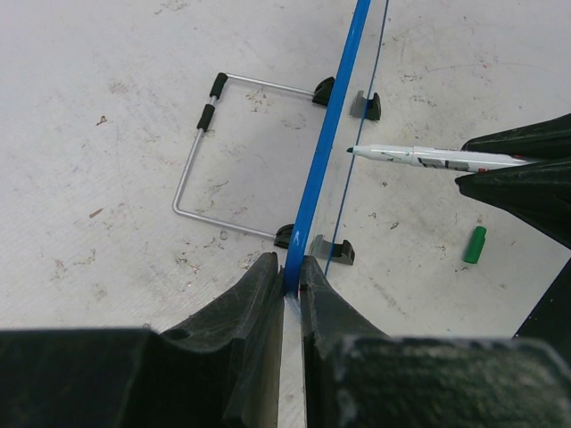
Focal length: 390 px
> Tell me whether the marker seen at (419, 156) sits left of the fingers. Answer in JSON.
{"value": false}
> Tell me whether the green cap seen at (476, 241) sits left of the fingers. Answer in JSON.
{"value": false}
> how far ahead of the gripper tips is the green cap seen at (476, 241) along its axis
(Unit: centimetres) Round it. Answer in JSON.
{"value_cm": 15}
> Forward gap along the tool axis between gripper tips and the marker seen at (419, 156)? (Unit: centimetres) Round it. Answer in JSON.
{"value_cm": 6}
